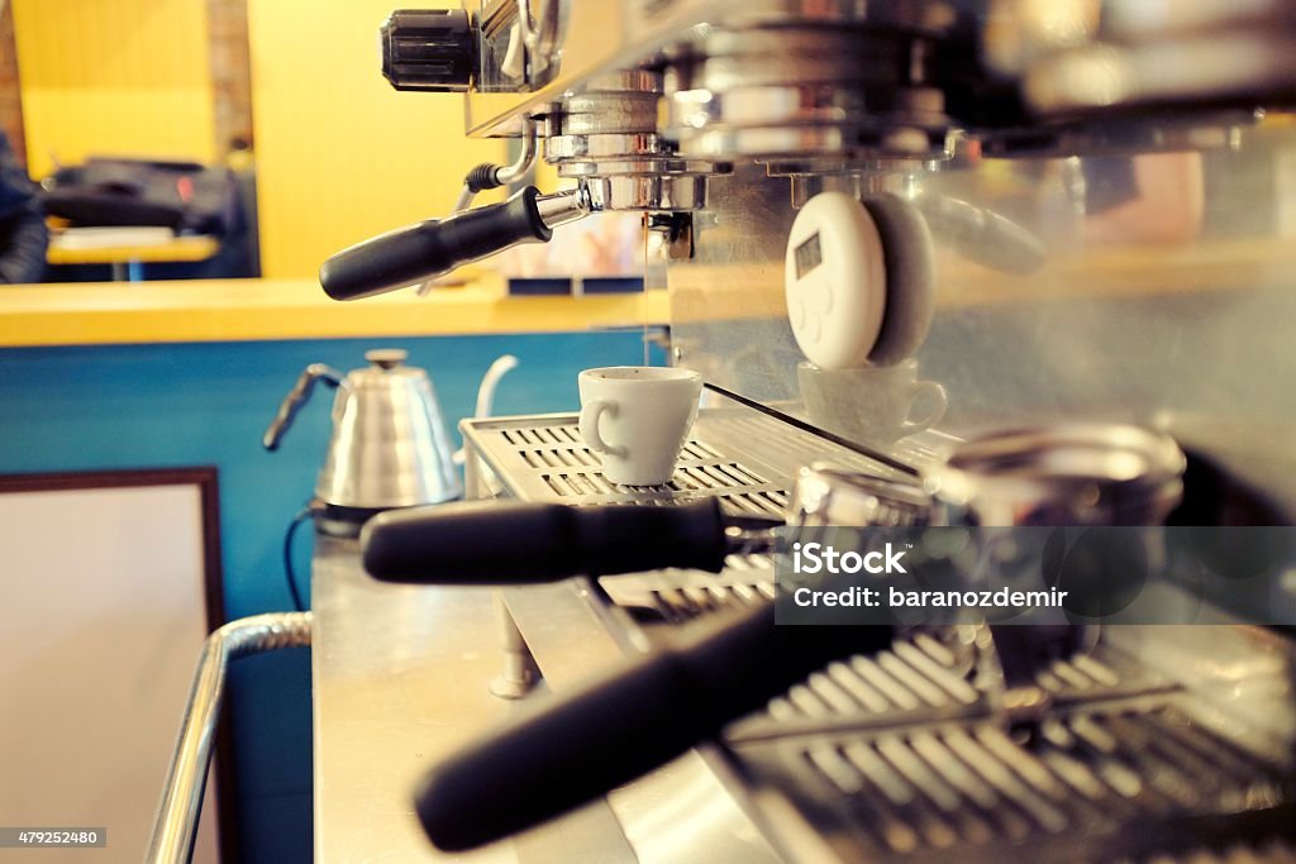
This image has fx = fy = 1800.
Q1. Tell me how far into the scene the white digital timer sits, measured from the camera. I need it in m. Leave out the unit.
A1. 0.767

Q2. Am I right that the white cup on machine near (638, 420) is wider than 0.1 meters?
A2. no

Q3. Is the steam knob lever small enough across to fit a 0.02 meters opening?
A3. no

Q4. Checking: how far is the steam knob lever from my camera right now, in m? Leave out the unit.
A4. 0.960

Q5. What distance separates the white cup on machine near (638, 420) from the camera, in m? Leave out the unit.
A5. 0.878

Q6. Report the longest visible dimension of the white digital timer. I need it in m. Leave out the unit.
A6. 0.075

